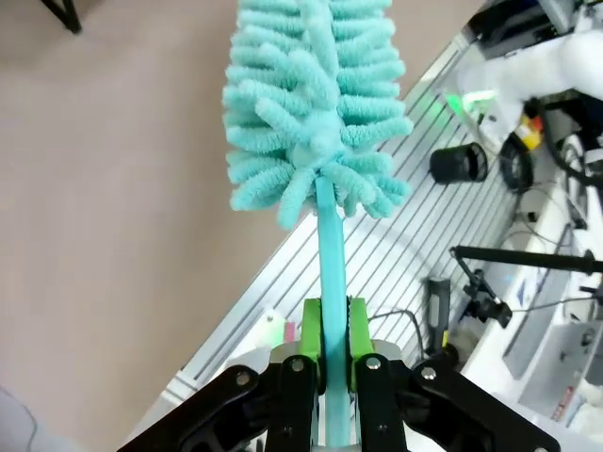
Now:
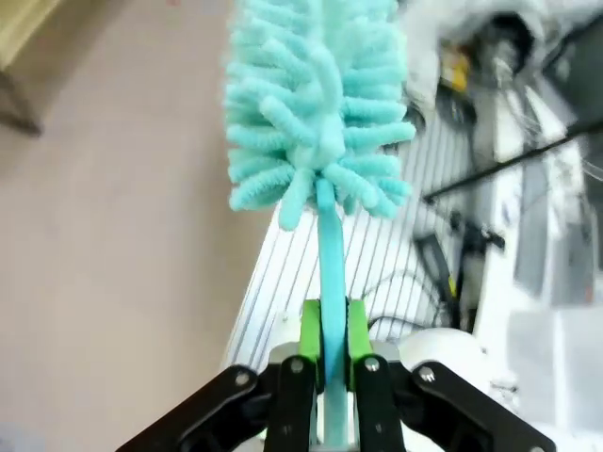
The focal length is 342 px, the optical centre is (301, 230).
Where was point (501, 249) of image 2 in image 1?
[506, 320]
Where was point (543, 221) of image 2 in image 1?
[551, 309]
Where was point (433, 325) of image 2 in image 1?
hidden
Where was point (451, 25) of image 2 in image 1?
[551, 86]
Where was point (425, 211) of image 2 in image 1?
[448, 258]
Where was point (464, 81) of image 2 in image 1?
[534, 144]
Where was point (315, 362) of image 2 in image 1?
on the gripper
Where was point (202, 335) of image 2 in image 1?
[183, 319]
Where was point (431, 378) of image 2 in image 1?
on the gripper
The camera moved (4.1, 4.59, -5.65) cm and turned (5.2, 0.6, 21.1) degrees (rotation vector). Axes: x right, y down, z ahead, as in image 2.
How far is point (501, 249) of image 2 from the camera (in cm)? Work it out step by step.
In image 1: (506, 320)
Lens distortion: too large to triangulate
Depth ≈ 72.3 cm
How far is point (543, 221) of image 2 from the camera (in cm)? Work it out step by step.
In image 1: (551, 309)
Lens distortion: too large to triangulate
Depth ≈ 81.7 cm
